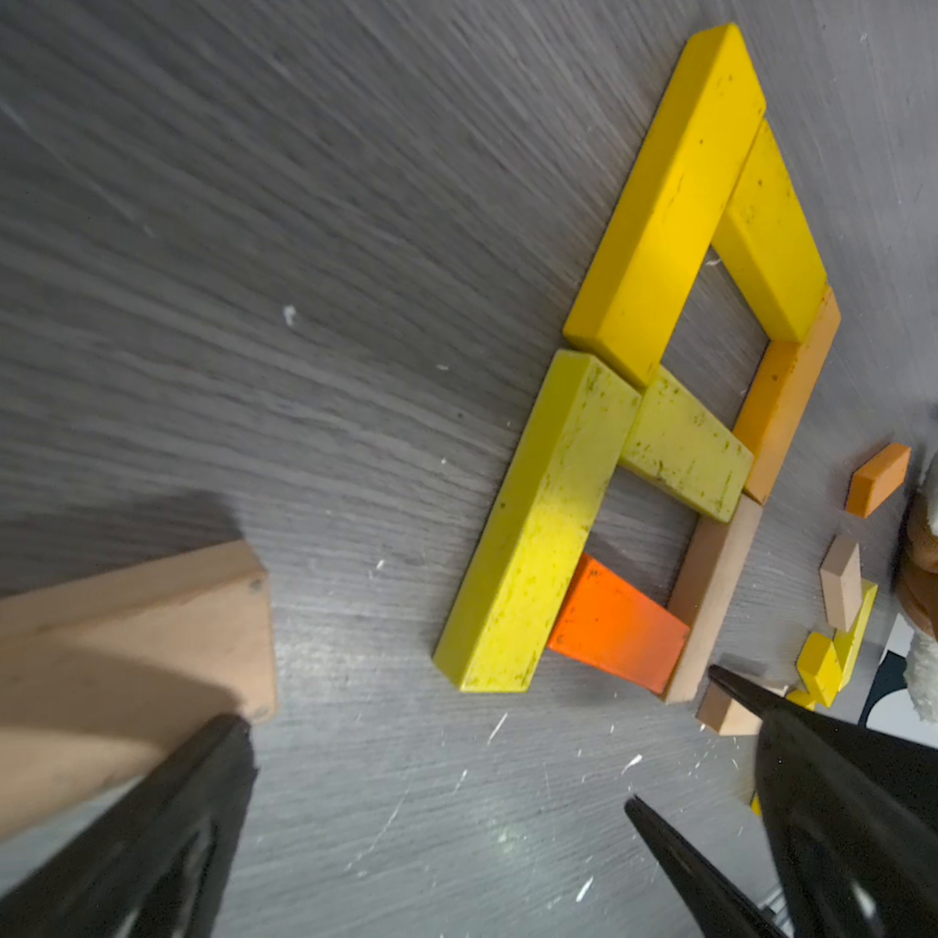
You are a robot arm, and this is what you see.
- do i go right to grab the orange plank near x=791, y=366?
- yes
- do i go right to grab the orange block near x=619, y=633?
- yes
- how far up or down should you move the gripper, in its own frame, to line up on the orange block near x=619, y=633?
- Go 4.4 centimetres down.
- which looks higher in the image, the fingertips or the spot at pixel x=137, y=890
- In the image, the fingertips appear higher than the spot at pixel x=137, y=890.
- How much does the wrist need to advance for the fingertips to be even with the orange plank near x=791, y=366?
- 15.1 centimetres or so.
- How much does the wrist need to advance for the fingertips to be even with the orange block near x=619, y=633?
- Something like 7.0 centimetres.
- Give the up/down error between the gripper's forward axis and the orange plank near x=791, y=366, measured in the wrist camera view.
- I'd say 1.8 centimetres up.
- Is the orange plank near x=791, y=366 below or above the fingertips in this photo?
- The orange plank near x=791, y=366 appears above the fingertips in the photo.
